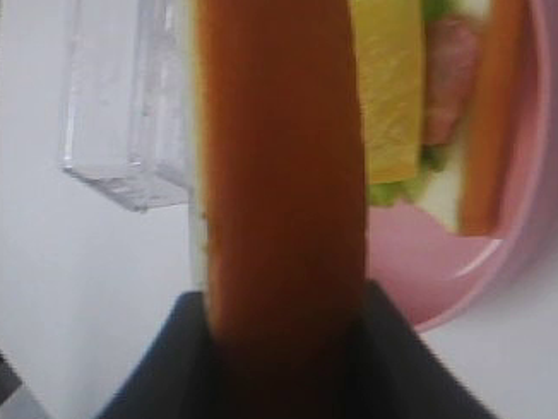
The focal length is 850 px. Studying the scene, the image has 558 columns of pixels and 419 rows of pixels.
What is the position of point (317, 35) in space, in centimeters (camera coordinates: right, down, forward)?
(0.4, -2.0, 9.6)

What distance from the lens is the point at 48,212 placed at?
0.743 meters

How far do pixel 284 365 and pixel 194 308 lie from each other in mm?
15

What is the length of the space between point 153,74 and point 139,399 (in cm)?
50.7

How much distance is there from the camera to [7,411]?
1551 mm

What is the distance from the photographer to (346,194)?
9.8cm

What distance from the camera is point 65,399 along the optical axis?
0.712 metres

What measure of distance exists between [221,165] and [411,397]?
0.103 feet

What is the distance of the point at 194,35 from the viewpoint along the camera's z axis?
96 millimetres

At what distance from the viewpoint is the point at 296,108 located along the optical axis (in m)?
0.095

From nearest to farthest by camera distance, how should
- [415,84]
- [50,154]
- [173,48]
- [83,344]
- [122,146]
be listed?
[415,84] → [173,48] → [122,146] → [83,344] → [50,154]

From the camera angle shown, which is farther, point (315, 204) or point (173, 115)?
point (173, 115)

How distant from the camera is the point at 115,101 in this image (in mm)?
605

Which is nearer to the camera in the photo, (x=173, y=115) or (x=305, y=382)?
(x=305, y=382)

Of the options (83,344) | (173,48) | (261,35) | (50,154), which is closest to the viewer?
(261,35)

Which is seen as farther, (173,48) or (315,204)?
(173,48)

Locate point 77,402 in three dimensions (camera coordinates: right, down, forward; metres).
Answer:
(-0.159, 0.151, 0.692)

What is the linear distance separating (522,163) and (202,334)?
9.52 inches

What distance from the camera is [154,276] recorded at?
0.584m

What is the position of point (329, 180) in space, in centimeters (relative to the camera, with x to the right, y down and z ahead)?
(0.6, -0.3, 9.7)

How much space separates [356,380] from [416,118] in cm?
23.2

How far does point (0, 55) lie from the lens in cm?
85.3

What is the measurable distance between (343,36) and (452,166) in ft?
0.759
